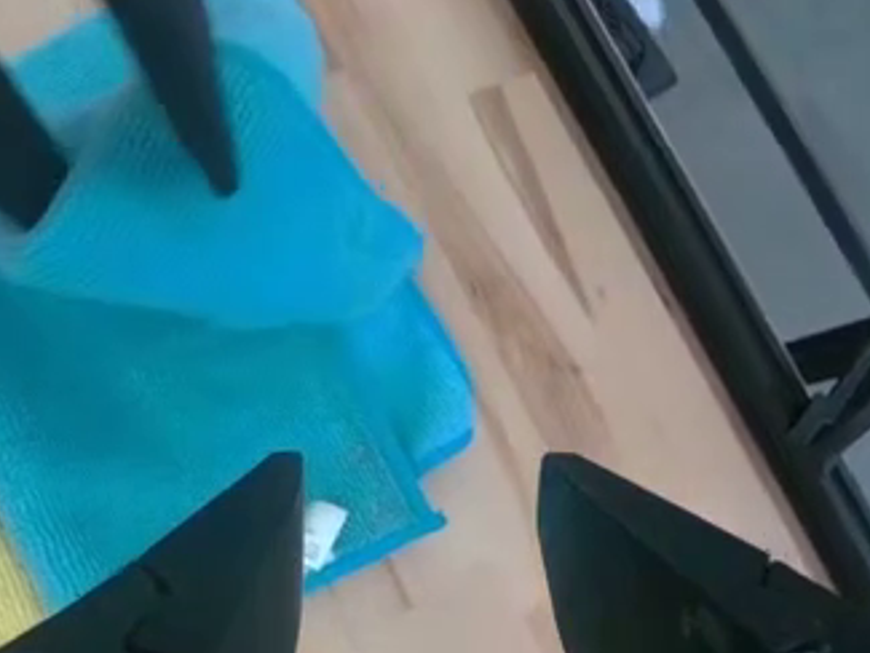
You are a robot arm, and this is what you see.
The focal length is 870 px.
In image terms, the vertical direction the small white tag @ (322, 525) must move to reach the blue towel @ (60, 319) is up.
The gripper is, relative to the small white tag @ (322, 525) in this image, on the right.
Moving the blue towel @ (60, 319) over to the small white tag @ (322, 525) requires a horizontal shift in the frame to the right.
